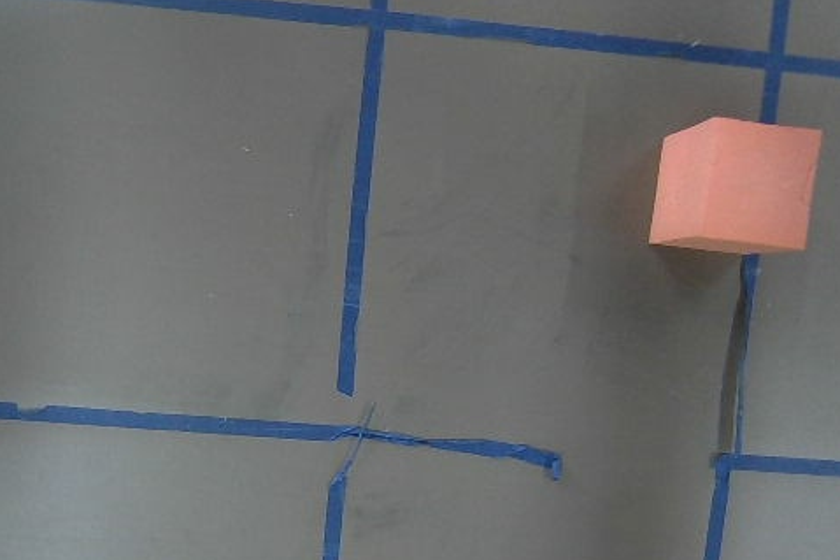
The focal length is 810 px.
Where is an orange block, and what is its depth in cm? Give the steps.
Position in the image: (733, 185)
Edges: (658, 177), (812, 196)
Apparent size = sqrt((812 - 658)**2 + (196 - 177)**2) = 155 px
Physical size ~ 8.1 cm
Depth = focal length * physical size / apparent size = 810 * 8.1 / 155 = 42.3 cm
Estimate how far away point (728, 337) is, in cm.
49.3
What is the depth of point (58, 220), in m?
0.464
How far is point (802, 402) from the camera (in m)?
0.499
